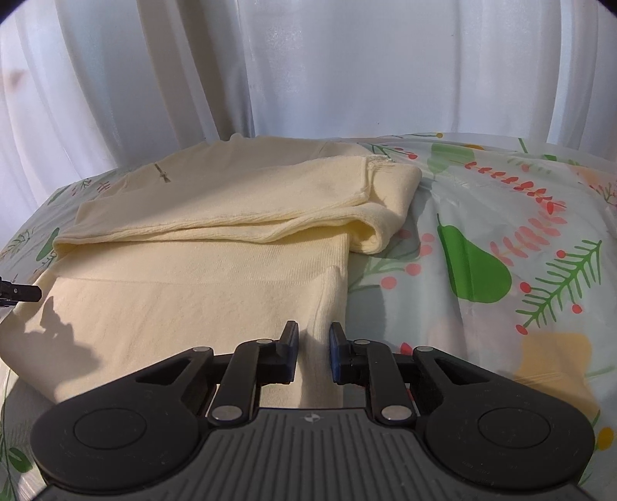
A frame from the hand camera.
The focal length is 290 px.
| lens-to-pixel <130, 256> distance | 26 cm. |
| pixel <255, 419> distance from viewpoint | 5 cm. |
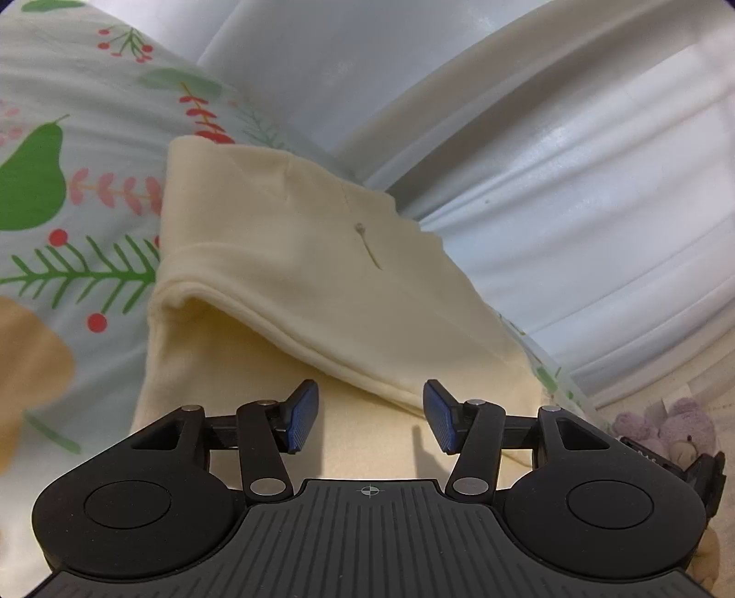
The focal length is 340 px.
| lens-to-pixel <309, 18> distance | 24 cm. |
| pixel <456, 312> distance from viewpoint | 37 cm. |
